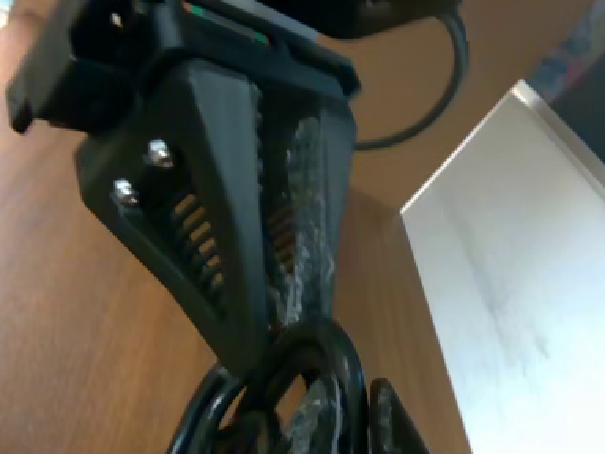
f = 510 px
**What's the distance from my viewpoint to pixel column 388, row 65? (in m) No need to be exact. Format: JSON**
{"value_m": 0.93}

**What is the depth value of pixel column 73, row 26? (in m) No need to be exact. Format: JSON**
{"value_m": 0.14}

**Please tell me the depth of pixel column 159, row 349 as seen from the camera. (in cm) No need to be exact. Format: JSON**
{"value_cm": 56}

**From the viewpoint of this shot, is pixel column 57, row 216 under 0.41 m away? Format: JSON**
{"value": false}

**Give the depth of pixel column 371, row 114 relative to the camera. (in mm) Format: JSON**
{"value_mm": 1004}

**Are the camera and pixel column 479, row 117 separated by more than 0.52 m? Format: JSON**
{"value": true}

